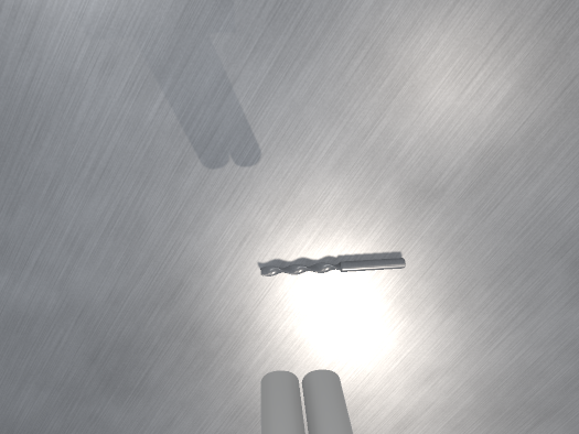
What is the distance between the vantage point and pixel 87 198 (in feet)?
0.490

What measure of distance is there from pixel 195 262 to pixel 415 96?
105 millimetres

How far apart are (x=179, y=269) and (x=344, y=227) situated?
0.228 feet

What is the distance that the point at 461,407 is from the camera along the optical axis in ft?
0.709

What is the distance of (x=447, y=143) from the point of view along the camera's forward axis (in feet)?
0.516

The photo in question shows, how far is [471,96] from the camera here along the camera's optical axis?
151mm

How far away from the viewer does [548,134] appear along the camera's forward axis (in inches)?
6.33

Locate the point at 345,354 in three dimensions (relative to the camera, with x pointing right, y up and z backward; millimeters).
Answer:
(26, -64, -194)

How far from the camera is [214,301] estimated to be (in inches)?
6.85

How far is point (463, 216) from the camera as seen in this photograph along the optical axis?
0.171 metres

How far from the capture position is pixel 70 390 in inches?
7.28

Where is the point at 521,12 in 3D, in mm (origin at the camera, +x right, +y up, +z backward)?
(78, 69, -141)

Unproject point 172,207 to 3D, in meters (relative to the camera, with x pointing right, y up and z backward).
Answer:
(-0.045, 0.004, -0.155)

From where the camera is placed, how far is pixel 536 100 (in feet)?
0.508
